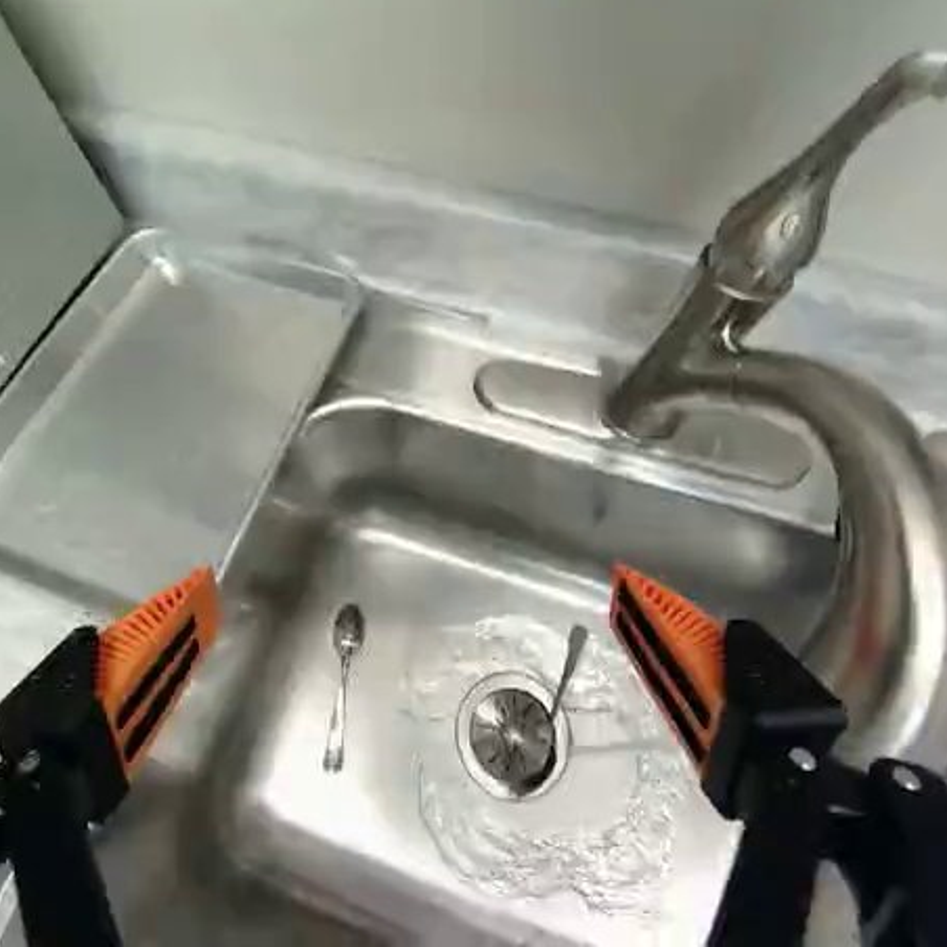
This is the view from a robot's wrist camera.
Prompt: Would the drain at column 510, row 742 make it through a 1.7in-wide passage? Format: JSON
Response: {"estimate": false}

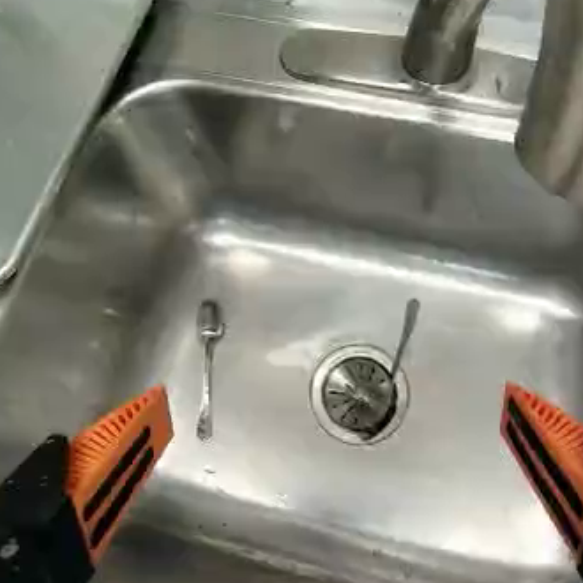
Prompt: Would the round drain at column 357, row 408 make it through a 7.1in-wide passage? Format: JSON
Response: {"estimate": true}

